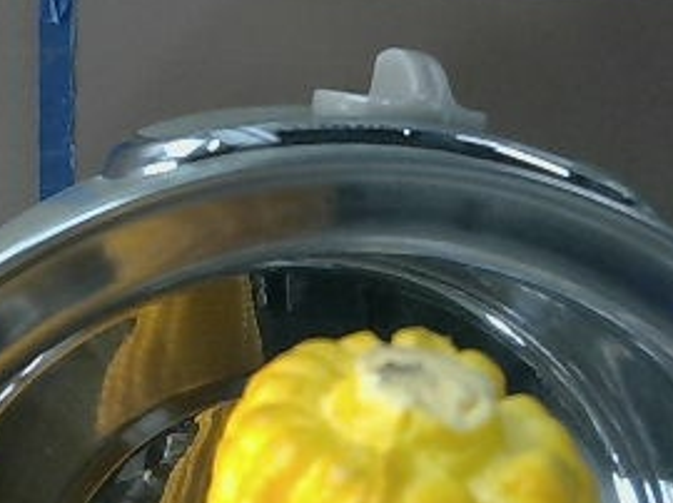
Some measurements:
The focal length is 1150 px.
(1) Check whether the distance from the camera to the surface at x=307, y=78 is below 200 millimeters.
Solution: no
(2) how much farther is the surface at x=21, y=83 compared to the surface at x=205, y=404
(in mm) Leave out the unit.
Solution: 48
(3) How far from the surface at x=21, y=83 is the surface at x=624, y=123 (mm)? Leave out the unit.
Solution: 180
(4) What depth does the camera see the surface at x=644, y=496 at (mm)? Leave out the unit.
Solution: 282
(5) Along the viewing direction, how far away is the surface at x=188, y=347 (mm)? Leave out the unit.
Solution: 264
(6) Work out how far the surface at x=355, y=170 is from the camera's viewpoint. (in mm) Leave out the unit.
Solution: 202
